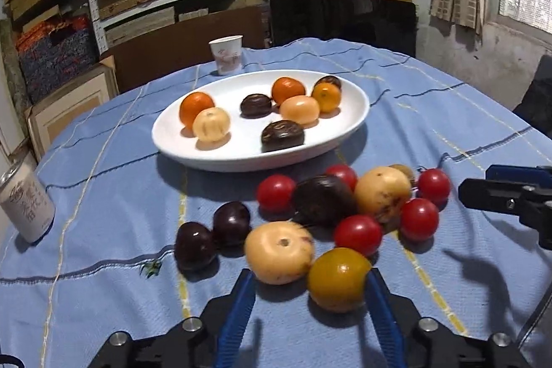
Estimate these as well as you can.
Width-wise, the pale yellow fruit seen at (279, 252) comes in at 4.0 cm.
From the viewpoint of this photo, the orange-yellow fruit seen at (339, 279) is 12.6 cm away.
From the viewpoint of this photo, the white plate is 21.8 cm away.
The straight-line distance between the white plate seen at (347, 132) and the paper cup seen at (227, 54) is 41.1 cm.
